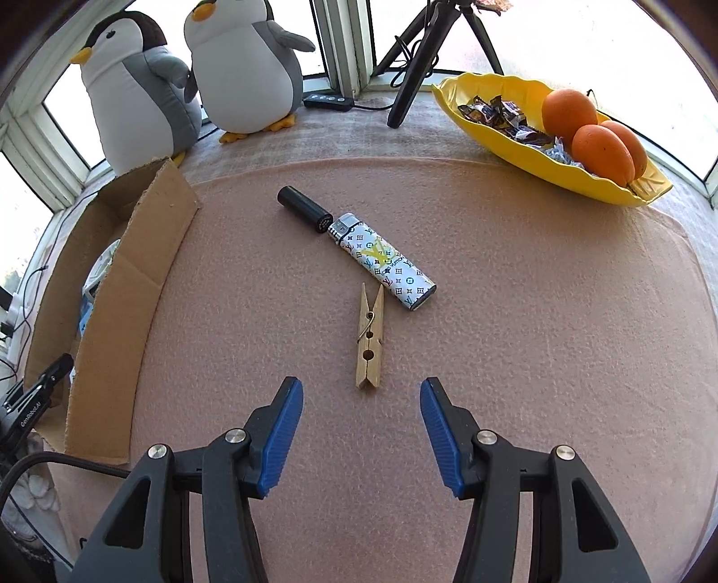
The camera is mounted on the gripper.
Measured across, the patterned lighter comes to 2.2 centimeters.
The box at (148, 207) lies at roughly 15.7 centimeters from the camera.
